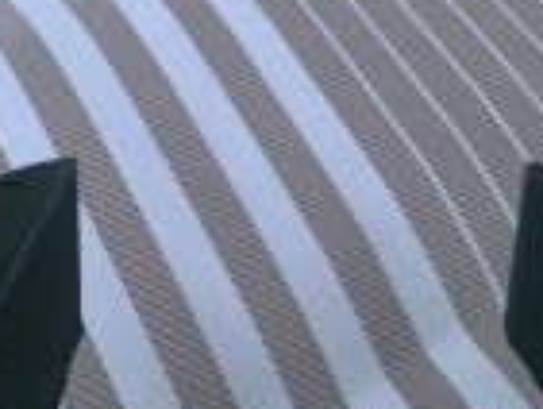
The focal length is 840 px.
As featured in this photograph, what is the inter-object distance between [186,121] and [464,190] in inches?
3.03

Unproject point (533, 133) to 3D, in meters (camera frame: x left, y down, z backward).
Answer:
(-0.074, -0.021, -0.242)

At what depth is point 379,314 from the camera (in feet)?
0.691

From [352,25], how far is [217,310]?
0.096 meters

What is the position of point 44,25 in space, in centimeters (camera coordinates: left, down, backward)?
(6.5, -5.1, -23.2)

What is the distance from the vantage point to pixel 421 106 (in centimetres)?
24.4

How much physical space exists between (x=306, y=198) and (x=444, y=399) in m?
0.062

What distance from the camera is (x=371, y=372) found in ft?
0.664

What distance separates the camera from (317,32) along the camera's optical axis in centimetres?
24.4

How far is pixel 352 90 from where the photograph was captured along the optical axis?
0.793 ft

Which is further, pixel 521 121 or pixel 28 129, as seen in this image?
pixel 521 121

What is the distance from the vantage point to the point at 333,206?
0.226 metres

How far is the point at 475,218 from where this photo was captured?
0.740 feet

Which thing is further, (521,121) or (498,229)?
(521,121)

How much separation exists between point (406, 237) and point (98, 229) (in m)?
0.080

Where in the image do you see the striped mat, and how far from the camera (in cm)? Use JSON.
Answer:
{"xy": [325, 44], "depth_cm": 24.4}

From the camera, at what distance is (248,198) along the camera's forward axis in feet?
0.732
